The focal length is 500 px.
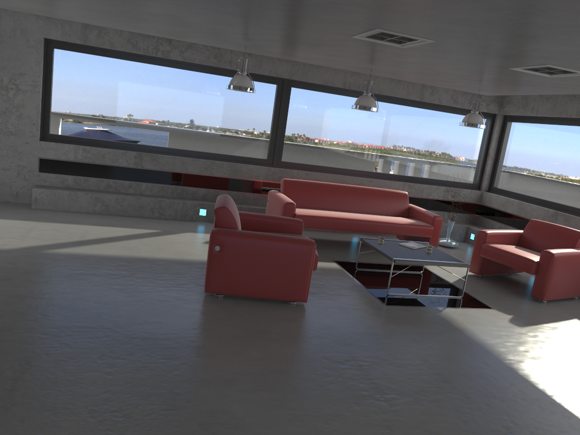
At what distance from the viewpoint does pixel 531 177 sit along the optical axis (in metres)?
8.88

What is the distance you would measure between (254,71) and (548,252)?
5096mm

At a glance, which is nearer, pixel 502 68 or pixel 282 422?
pixel 282 422

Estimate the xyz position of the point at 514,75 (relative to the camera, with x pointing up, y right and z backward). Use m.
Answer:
(1.61, 2.55, -5.71)

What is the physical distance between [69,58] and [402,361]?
256 inches

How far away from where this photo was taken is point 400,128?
9.23 m

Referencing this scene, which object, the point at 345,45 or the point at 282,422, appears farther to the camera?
the point at 345,45

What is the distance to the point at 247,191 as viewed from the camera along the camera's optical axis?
8.57m

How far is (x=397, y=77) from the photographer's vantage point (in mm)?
7570

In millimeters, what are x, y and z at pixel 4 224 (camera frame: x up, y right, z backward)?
(-90, -3624, -6382)

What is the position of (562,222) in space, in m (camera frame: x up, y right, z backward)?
(-0.08, 4.30, -7.92)

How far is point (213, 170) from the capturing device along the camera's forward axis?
27.3 ft

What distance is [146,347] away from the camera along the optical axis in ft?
12.2

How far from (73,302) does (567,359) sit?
176 inches

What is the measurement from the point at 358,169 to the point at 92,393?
688 cm

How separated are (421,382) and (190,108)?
5918 mm

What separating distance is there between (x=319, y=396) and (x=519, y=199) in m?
7.02

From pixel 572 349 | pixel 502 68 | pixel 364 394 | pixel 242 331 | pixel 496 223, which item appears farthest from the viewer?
pixel 496 223

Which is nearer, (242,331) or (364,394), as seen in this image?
(364,394)

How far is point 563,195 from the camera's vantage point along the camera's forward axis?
8.18 m

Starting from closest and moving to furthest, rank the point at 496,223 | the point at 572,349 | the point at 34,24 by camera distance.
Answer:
the point at 572,349
the point at 34,24
the point at 496,223

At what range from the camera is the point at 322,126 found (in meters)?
8.82

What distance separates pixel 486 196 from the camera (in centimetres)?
970
